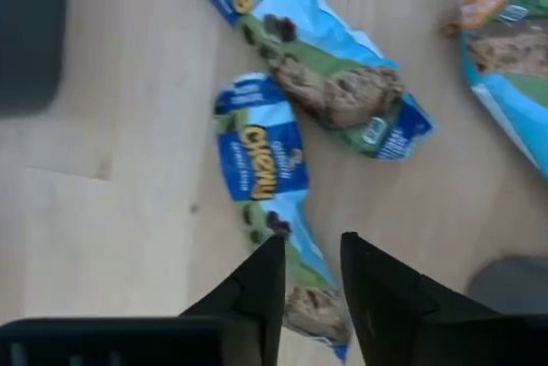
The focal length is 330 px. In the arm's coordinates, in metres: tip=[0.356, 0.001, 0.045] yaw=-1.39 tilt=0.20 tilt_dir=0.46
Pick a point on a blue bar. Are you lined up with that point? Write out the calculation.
Blue bar: pixel (269, 203)
Spot straight below the gripper: (307, 219)
Offset right in the image ≈ -0.016 m
Offset up in the image ≈ 0.008 m
Image right, in the arm's axes = (cos(yaw), sin(yaw)) = (cos(-1.39), sin(-1.39)) = (0.180, -0.984)
Image up, in the arm's axes = (-sin(yaw), cos(yaw)) = (0.984, 0.180)
Move = offset right × image right + offset up × image up = -0.016 × (0.180, -0.984) + 0.008 × (0.984, 0.180) = (0.005, 0.017) m
New position = tip + move = (0.356, 0.001) + (0.005, 0.017) = (0.361, 0.018) m
Distance to move = √(0.005² + 0.017²) = 0.018 m
Lined up (within 0.02 m)? 0.018 < 0.02, so yes
